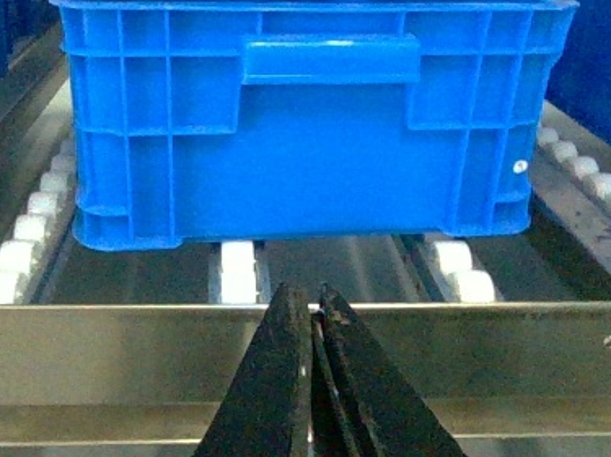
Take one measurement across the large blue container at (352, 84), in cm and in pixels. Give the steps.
Physical span ≈ 29.2 cm
Edge pixels: (74, 95), (546, 77)
Span in the image = sqrt((546 - 74)^2 + (95 - 77)^2) = 472 px
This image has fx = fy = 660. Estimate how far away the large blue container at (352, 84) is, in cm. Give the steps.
Depth = focal length * physical span / span in the image = 660 * 29.2 / 472 = 40.8 cm
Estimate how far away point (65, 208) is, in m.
0.517
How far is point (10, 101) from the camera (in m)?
0.661
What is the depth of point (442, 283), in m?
0.425
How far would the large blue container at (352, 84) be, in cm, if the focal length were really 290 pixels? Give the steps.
Depth = focal length * physical span / span in the image = 290 * 29.2 / 472 = 17.9 cm
